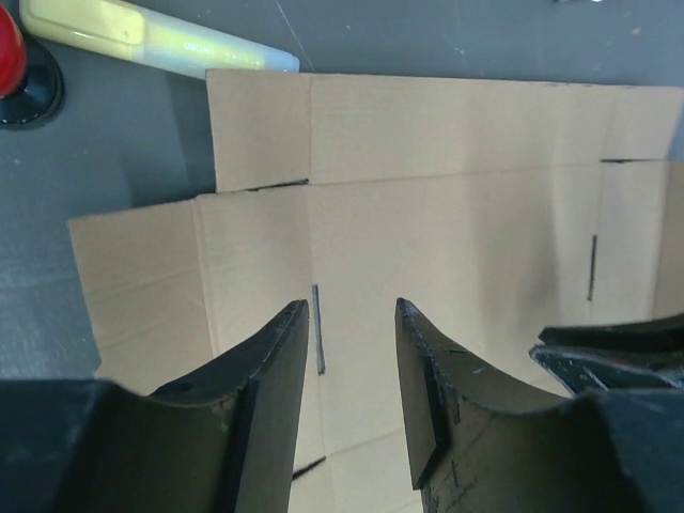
Pushing the cardboard at (460, 197) leftward: does that bring it nearer the image centre? yes
Would a gripper entering from the right border of the photo reach the yellow highlighter at (118, 29) sooner than one entering from the left border? no
